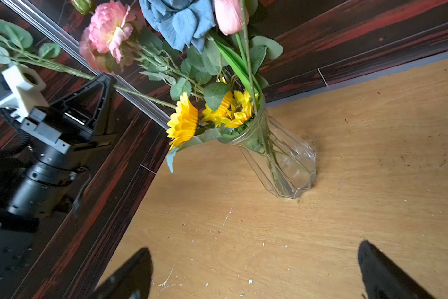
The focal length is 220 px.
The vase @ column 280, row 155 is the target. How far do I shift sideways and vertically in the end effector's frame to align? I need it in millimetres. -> right: 47mm / down: 103mm
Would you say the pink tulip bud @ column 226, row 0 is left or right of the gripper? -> left
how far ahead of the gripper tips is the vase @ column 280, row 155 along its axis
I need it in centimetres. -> 24.8cm
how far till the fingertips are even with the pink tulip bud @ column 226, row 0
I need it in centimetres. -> 20.5cm
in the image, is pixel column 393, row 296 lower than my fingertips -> yes
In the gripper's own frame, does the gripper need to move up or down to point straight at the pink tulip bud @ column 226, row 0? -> up
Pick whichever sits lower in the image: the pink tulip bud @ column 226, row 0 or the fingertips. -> the fingertips
